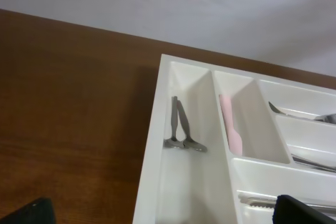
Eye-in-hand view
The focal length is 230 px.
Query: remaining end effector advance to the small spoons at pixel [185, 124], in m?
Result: 0.255 m along the approach axis.
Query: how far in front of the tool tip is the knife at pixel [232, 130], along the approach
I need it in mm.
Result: Roughly 255 mm ahead of the tips.
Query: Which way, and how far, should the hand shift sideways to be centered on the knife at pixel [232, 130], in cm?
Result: It's 10.5 cm right.
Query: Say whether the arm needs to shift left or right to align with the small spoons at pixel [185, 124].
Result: right
